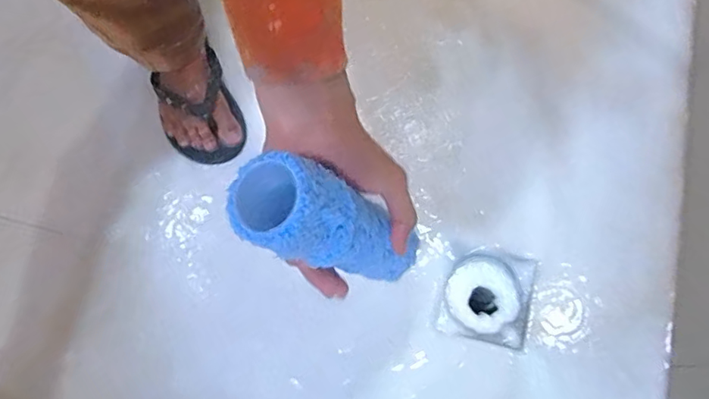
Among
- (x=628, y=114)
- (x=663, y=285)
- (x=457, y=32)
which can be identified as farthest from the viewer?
(x=457, y=32)

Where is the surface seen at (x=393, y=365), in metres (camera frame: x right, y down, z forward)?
(0.048, 0.202, 0.660)

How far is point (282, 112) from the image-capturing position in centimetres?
33.5

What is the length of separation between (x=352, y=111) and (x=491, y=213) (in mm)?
414

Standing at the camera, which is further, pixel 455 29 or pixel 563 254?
pixel 455 29

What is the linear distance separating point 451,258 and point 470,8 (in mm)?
391

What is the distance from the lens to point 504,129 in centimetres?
75.9

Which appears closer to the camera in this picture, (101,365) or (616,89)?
(101,365)

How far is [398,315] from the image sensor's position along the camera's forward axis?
2.228ft

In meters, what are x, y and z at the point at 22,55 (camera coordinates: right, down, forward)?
(-0.476, -0.206, 0.775)

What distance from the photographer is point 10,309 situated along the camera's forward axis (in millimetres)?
692

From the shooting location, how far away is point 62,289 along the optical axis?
71.2 cm

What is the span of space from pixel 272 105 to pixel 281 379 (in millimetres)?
431

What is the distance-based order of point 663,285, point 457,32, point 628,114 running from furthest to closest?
point 457,32, point 628,114, point 663,285

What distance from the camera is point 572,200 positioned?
0.71 metres

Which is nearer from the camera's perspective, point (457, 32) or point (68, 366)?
point (68, 366)

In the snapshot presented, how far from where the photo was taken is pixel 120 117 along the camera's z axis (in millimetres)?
776

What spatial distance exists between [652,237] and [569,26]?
0.34 metres

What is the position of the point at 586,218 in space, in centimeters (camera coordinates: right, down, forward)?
(30.2, 2.4, 70.3)

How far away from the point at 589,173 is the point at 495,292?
0.20 meters

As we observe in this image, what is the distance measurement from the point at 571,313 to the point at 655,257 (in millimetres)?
129

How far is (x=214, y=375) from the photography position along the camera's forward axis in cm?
67.6

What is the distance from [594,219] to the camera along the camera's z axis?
70.1 centimetres
